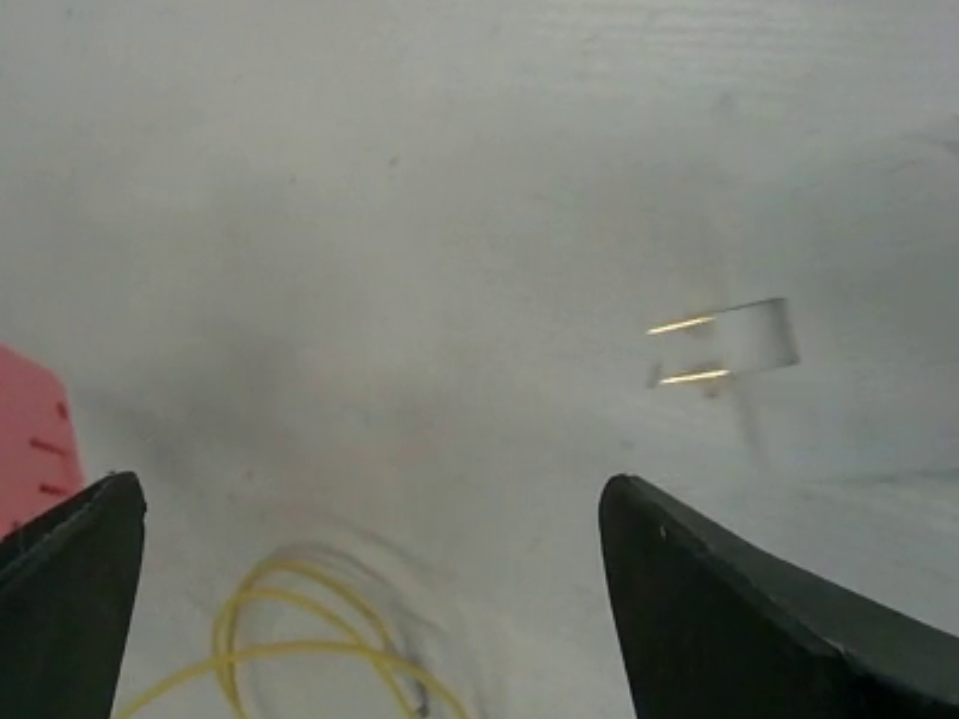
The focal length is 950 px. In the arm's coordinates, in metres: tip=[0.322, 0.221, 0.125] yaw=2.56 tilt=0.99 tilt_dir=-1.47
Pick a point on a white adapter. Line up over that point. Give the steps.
White adapter: pixel (866, 345)
Going straight down, the gripper lands at: (691, 402)
Error right in the image ≈ 0.038 m
Error up in the image ≈ 0.018 m
Image right, in the arm's axes = (cos(yaw), sin(yaw)) = (cos(2.56), sin(2.56)) = (-0.836, 0.549)
Image up, in the arm's axes = (-sin(yaw), cos(yaw)) = (-0.549, -0.836)
Move = error right * image right + error up * image up = 0.038 * (-0.836, 0.549) + 0.018 * (-0.549, -0.836) = (-0.042, 0.006) m
Goal = tip + move = (0.322, 0.221) + (-0.042, 0.006) = (0.280, 0.227) m
Length of the move = sqrt((-0.042)^2 + 0.006^2) = 0.042 m
Lined up to begin with (within 0.02 m)? 0.042 >= 0.02, so no
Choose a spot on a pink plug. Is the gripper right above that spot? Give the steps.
Pink plug: pixel (1, 462)
Going straight down, the gripper lands at: (691, 402)
Error right in the image ≈ -0.115 m
Error up in the image ≈ -0.013 m
Image right, in the arm's axes = (cos(yaw), sin(yaw)) = (cos(2.56), sin(2.56)) = (-0.836, 0.549)
Image up, in the arm's axes = (-sin(yaw), cos(yaw)) = (-0.549, -0.836)
Move = error right * image right + error up * image up = -0.115 * (-0.836, 0.549) + (-0.013) * (-0.549, -0.836) = (0.103, -0.052) m
Goal = tip + move = (0.322, 0.221) + (0.103, -0.052) = (0.425, 0.169) m
Length of the move = sqrt(0.103^2 + (-0.052)^2) = 0.115 m
Lined up (within 0.02 m)? 0.115 >= 0.02, so no
